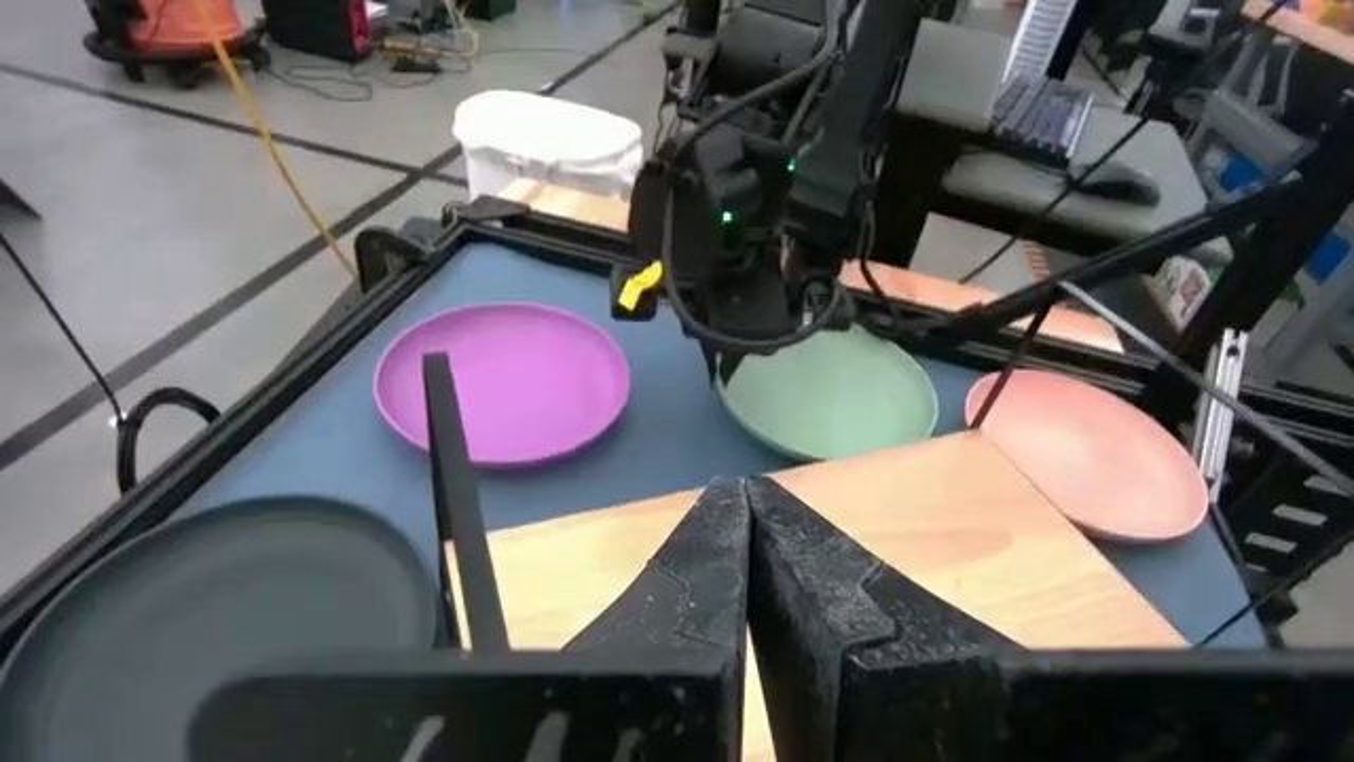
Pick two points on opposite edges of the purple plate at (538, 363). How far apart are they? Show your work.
Actual size ~ 19.5 cm
Opposite edges: (375, 385), (629, 385)
Size in the image = 629 - 375 = 254 px
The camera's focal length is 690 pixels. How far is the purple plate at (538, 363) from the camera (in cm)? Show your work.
Distance = focal length * actual size / size in the image = 690 * 19.5 / 254 = 53.0 cm
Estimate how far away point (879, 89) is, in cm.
44.7
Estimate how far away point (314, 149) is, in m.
2.621
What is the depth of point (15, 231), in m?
1.972
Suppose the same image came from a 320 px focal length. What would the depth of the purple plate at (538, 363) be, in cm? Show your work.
Distance = focal length * actual size / size in the image = 320 * 19.5 / 254 = 24.6 cm
